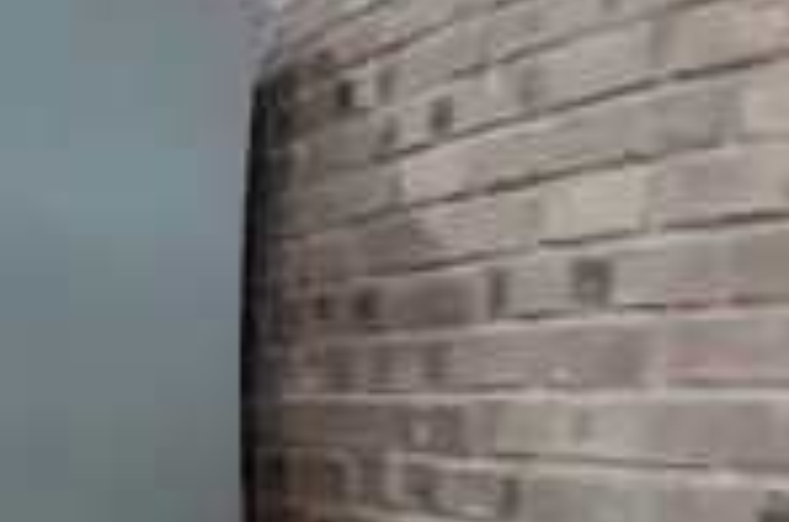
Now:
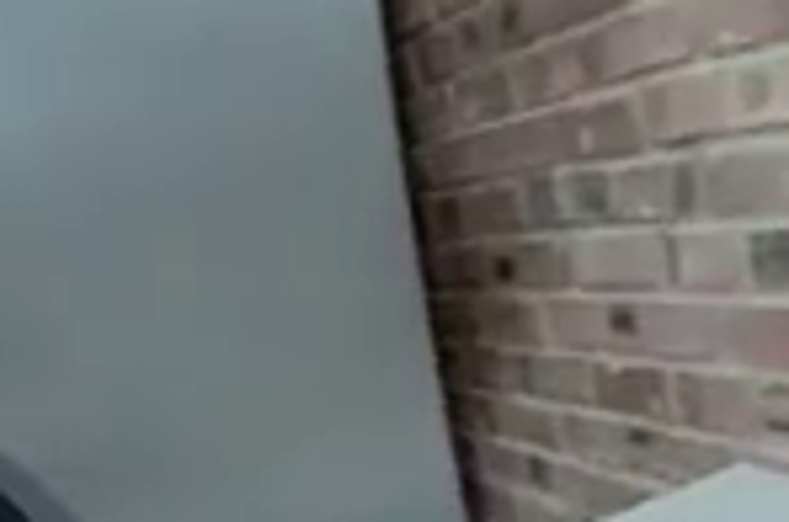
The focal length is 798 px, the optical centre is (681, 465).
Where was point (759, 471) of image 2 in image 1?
out of view
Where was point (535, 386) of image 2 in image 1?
out of view
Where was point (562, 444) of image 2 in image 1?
out of view
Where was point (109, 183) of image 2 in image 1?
out of view
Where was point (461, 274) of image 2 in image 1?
out of view
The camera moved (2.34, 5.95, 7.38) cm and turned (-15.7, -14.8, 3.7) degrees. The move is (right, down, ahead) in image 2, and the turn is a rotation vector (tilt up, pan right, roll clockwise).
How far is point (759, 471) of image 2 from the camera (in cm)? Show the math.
Same point in image 1: out of view, so can't triangulate
Depth ≈ 64.2 cm
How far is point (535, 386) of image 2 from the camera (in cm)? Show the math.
Same point in image 1: out of view, so can't triangulate
Depth ≈ 85.6 cm
